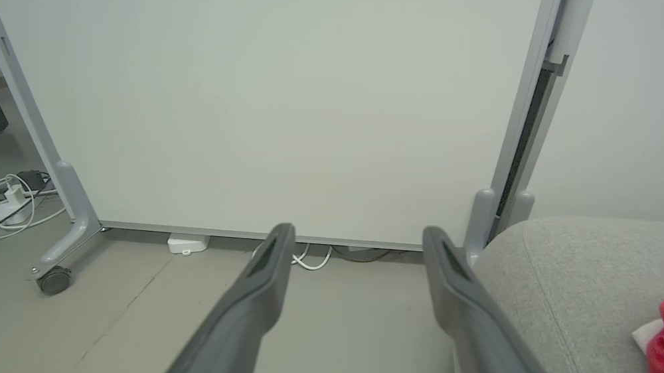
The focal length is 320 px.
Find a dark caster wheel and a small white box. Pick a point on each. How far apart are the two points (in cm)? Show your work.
Dark caster wheel: at (54, 281), depth ~ 70.8 cm
Small white box: at (184, 242), depth ~ 83.6 cm
Gap across the image ~ 25.0 cm
Depth gap = 83.6 - 70.8 = 12.8 cm
Total distance = sqrt(gap across the image**2 + depth gap**2) = sqrt(25.0**2 + 12.8**2) = 28.1 cm
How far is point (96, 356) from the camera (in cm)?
59.5
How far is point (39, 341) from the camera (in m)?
0.62
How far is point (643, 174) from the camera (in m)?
0.62
